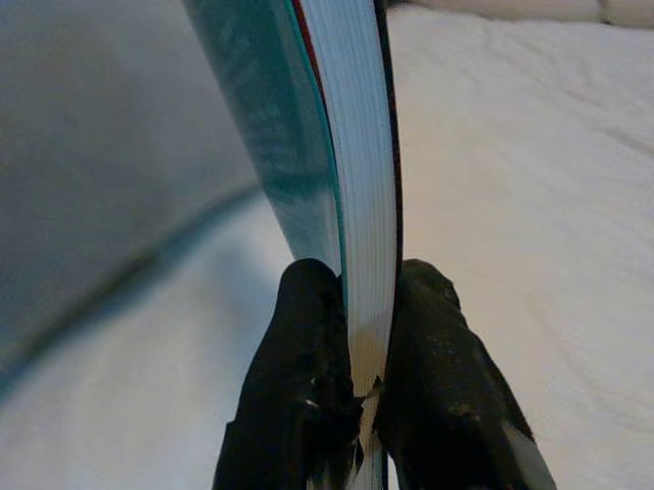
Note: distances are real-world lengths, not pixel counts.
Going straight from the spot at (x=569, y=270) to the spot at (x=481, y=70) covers 0.44 m.
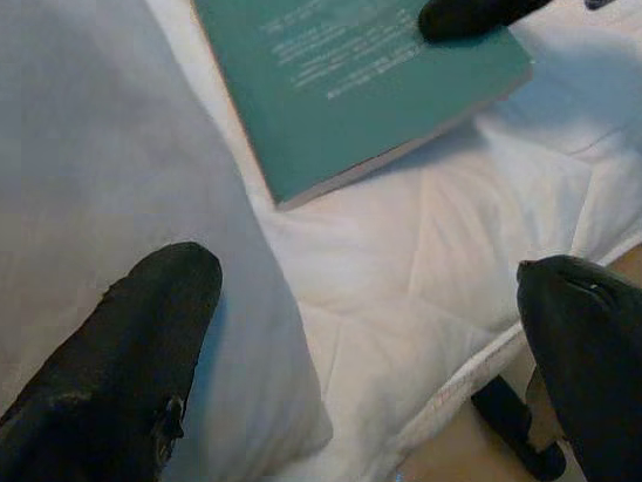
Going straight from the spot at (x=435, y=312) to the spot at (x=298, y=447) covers 0.10 m.
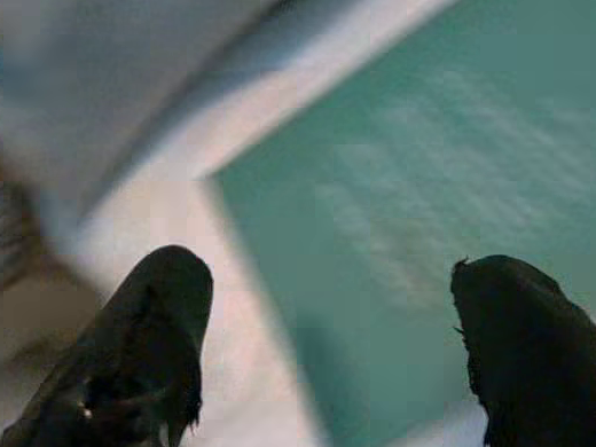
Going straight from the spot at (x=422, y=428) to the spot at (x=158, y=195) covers 0.17 m.
